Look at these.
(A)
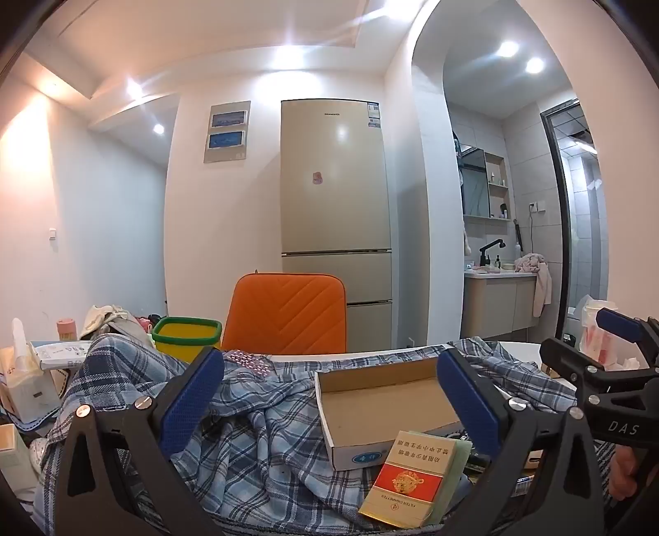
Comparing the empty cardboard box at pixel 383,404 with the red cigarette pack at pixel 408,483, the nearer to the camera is the red cigarette pack.
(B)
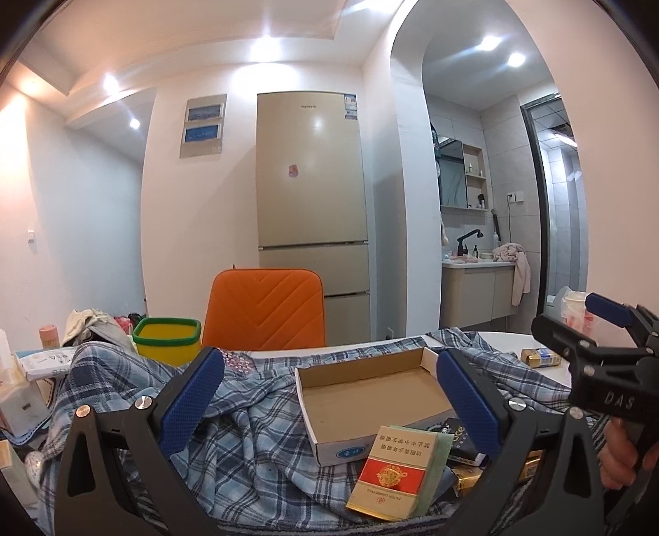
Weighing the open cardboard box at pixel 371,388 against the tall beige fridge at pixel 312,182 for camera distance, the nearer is the open cardboard box.
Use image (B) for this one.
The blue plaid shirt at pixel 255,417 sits 0.29 m from the camera.
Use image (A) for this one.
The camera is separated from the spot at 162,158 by 2.60 m.
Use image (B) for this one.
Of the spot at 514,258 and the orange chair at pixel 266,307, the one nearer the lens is the orange chair at pixel 266,307.
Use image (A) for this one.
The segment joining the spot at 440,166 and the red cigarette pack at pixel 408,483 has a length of 1.48 m.
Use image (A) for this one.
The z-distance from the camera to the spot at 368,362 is 0.50 m.
